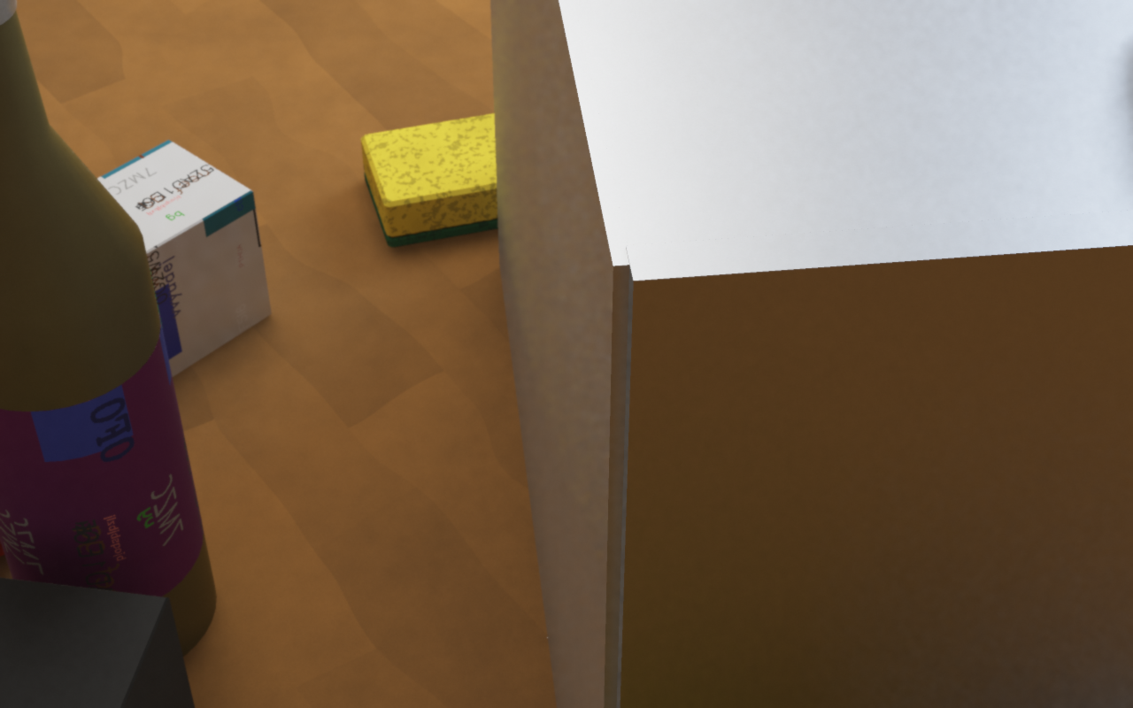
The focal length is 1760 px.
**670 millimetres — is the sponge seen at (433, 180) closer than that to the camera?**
No.

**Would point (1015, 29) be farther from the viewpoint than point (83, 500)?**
No.

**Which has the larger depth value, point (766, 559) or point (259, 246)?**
Point (259, 246).

